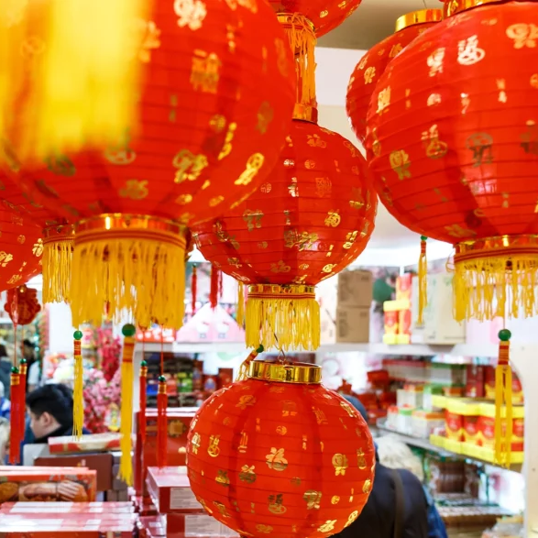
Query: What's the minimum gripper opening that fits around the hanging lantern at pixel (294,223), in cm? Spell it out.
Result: Twenty-six centimetres
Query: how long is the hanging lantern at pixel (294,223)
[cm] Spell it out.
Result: Forty-nine centimetres
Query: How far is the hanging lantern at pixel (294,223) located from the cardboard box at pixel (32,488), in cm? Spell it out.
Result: One hundred sixty-eight centimetres
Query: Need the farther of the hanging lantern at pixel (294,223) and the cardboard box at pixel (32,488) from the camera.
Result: The cardboard box
